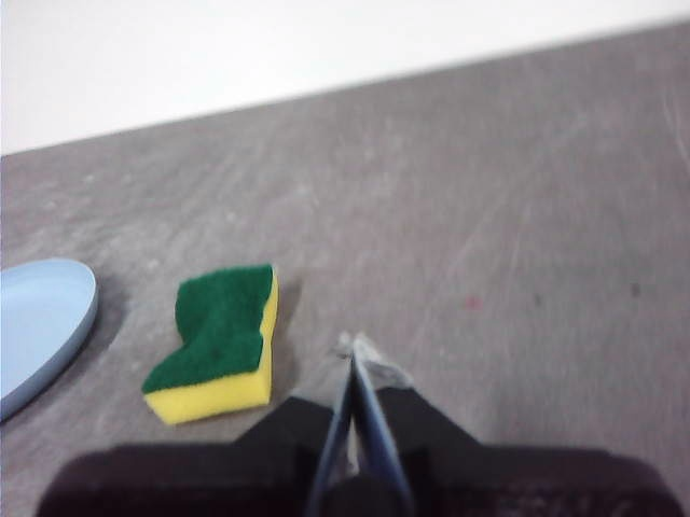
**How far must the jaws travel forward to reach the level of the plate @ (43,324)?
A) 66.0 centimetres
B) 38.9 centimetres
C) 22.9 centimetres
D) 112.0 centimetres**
C

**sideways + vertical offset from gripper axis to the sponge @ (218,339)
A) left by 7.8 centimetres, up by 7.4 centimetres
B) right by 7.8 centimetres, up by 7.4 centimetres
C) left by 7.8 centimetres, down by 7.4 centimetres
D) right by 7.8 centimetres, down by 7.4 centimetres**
C

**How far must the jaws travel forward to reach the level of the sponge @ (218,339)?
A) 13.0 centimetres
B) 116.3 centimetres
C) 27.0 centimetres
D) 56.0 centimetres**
A

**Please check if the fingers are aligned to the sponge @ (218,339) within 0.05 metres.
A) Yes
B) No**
B

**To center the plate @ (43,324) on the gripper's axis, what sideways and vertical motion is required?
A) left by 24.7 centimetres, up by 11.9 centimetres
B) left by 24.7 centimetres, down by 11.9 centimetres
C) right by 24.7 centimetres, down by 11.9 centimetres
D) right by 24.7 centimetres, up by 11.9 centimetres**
B

